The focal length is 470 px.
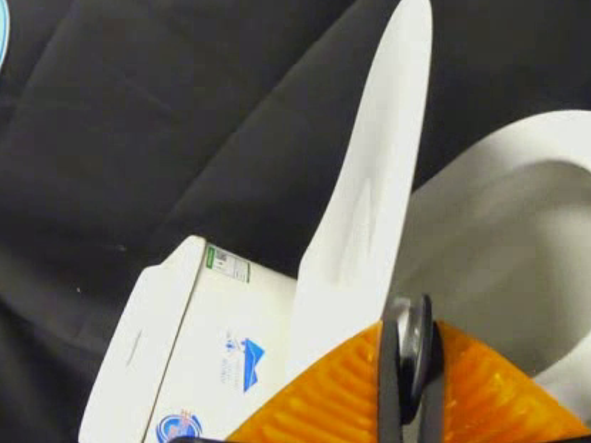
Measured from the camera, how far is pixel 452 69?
66.4 cm

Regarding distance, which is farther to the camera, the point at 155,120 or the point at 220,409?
the point at 155,120

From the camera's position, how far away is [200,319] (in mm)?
535

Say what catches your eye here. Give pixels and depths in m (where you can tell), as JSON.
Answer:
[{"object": "tank", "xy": [185, 342], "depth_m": 0.503}, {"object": "open bowl", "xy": [527, 249]}]

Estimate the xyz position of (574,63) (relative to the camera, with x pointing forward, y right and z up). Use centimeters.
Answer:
(63.5, 46.1, 29.5)

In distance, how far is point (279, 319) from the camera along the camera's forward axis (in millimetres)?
592

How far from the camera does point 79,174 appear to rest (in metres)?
0.852

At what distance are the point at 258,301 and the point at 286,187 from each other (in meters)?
0.308

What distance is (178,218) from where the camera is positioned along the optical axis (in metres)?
0.902

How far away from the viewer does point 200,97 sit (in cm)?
73.5

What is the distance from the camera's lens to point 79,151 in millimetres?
820

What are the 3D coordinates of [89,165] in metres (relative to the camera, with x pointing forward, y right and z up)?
(0.838, -0.404, 0.101)

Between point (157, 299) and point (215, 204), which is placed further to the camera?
point (215, 204)

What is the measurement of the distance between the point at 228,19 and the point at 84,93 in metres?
0.307

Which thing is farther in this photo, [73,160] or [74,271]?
[74,271]

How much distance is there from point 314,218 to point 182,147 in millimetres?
284

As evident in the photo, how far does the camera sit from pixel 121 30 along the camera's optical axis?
2.192 ft

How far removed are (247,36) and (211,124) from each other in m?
0.182
